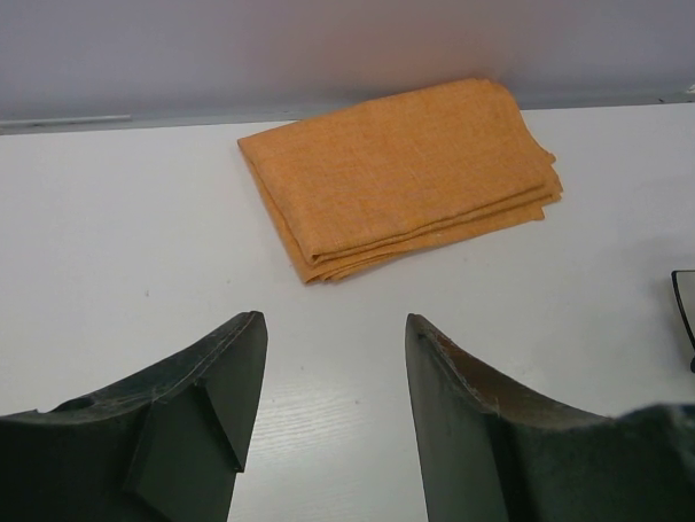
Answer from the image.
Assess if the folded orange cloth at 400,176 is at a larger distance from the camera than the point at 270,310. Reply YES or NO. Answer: YES.
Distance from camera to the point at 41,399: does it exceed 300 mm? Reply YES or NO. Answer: YES.
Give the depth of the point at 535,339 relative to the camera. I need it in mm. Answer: About 535 mm.
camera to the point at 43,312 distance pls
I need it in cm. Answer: About 48.6 cm.
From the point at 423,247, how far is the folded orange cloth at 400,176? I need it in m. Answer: About 0.104 m.
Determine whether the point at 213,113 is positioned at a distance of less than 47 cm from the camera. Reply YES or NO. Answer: NO.
